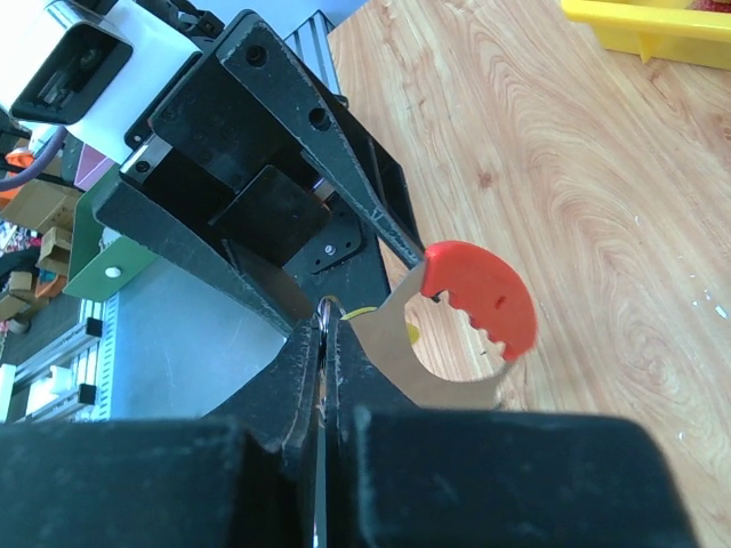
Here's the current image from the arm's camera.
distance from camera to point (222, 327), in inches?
22.9in
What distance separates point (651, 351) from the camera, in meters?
0.328m
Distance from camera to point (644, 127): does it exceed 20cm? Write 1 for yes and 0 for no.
1
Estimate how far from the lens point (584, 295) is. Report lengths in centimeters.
36.2cm
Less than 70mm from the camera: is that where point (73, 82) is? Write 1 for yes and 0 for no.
0
